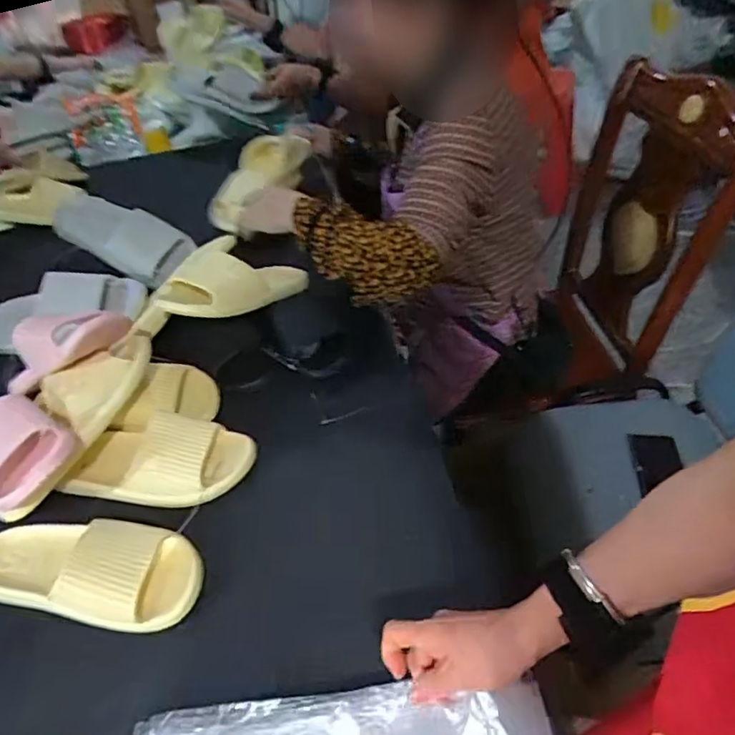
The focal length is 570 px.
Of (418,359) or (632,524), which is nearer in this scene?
(632,524)

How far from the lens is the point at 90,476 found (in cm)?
68.6

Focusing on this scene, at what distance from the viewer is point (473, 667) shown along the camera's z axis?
0.424 meters

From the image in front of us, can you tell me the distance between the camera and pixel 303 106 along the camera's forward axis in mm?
1638

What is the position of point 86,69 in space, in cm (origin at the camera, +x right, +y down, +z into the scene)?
(-113.2, -120.1, 230.0)

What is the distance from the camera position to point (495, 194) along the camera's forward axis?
90.6 centimetres

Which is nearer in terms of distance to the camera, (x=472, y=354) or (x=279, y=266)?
(x=279, y=266)

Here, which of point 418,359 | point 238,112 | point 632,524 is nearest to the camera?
point 632,524

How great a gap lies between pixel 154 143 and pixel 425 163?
1.182 meters

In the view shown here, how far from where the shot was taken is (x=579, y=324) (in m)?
1.172

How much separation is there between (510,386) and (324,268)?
48.5 cm

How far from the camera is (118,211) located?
0.973 meters

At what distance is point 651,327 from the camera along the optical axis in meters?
1.117

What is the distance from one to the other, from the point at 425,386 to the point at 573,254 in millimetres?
562

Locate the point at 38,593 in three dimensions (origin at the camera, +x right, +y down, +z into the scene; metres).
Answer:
(-0.328, 0.226, 0.569)

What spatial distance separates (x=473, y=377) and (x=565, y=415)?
18.7 cm

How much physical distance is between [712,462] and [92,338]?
0.630 m

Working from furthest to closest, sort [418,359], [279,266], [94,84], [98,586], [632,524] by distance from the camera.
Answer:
[94,84]
[418,359]
[279,266]
[98,586]
[632,524]

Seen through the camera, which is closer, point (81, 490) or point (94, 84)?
point (81, 490)

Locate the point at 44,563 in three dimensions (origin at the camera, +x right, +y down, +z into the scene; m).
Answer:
(-0.336, 0.204, 0.594)

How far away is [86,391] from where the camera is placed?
65.6 centimetres

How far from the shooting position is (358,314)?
0.881 metres

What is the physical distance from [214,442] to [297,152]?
2.478 feet
